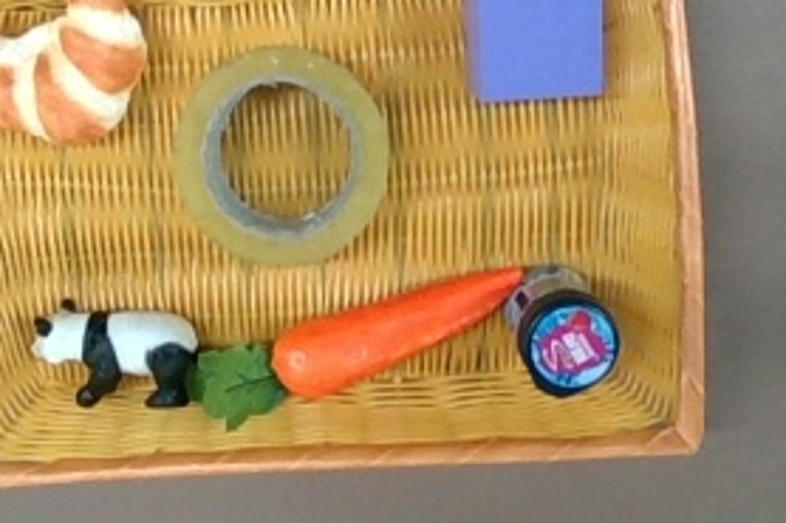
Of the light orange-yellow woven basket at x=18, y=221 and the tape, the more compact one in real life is the tape.
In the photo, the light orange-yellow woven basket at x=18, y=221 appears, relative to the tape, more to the left.
